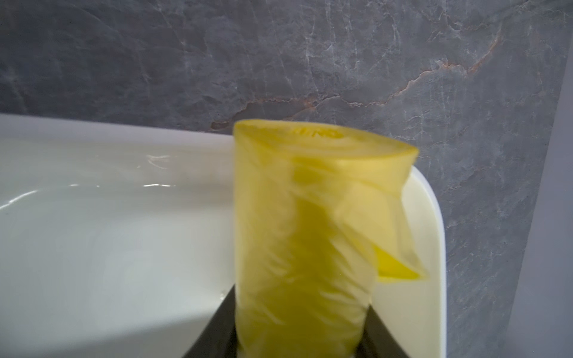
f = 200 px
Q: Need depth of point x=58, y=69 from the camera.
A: 9.3 cm from the camera.
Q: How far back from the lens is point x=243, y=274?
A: I'd say 6.6 cm.
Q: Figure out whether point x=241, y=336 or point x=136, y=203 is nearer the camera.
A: point x=241, y=336
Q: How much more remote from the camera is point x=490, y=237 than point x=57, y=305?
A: About 19.0 cm.
